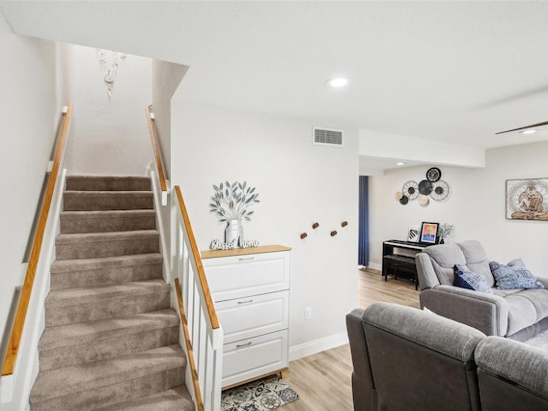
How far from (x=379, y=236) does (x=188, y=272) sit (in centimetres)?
581

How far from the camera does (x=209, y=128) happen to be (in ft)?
8.90

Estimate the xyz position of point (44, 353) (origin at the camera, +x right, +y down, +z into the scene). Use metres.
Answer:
(-1.52, 0.98, 1.96)

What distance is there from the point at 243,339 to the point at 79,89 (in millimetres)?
4011

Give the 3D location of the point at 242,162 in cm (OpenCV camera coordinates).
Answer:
(-30, -41, 290)

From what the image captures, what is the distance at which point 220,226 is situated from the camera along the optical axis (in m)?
2.80

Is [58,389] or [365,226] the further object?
[365,226]

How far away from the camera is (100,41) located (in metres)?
1.60

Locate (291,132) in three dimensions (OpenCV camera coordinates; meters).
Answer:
(0.18, -0.75, 3.17)

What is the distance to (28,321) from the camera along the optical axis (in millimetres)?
1752

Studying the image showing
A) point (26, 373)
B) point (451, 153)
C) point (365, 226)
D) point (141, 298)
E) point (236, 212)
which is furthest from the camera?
point (365, 226)

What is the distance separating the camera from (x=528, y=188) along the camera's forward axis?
15.6 ft

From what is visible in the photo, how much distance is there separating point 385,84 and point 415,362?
1769 millimetres

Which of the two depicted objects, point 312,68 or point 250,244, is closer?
point 312,68

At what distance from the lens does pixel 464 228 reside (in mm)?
5568

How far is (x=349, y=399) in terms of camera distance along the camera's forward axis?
8.39ft

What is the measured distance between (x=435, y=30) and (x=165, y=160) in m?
2.27

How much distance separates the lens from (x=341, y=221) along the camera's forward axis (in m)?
3.53

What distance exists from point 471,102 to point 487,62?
885mm

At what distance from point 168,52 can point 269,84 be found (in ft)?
2.47

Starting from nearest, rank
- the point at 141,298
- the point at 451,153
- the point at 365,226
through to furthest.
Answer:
the point at 141,298 < the point at 451,153 < the point at 365,226

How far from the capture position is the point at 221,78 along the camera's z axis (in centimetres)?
209

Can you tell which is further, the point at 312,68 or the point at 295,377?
the point at 295,377
